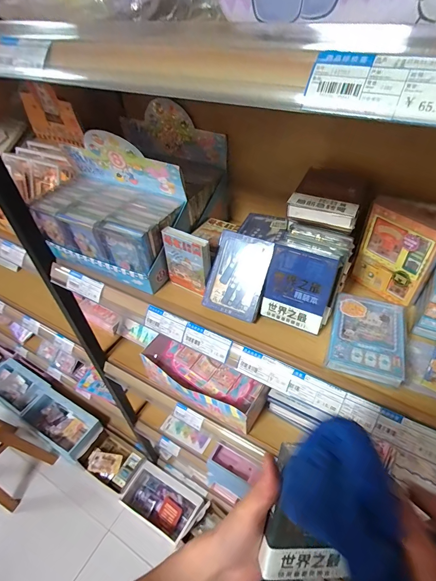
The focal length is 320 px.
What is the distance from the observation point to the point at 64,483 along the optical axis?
144.4cm

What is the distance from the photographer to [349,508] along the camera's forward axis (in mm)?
206

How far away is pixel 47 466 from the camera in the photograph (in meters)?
1.494

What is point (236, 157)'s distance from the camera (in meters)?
0.622

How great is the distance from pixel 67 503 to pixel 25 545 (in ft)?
0.733

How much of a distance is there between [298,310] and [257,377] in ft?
0.377

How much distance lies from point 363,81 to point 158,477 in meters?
1.551

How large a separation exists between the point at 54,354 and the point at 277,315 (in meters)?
1.180

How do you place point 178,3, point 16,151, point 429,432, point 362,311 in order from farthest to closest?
point 16,151
point 362,311
point 429,432
point 178,3

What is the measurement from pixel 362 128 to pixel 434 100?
0.358m

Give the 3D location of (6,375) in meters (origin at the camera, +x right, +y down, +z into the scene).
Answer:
(-1.112, 0.450, 1.715)

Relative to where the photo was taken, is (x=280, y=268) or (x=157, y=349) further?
(x=157, y=349)

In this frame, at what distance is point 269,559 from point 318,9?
0.442m

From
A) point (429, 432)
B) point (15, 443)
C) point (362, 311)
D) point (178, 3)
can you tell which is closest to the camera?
point (178, 3)

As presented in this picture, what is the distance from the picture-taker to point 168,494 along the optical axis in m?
1.354

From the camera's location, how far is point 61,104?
66.7cm

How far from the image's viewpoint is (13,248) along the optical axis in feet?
2.266

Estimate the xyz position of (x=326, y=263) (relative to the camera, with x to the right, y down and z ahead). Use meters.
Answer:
(0.145, -0.036, 0.427)

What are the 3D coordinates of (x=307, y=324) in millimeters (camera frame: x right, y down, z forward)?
(132, 50, 471)

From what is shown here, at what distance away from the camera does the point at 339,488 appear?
21.1 cm

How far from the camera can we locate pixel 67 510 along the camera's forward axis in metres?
1.410

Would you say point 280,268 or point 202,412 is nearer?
point 280,268
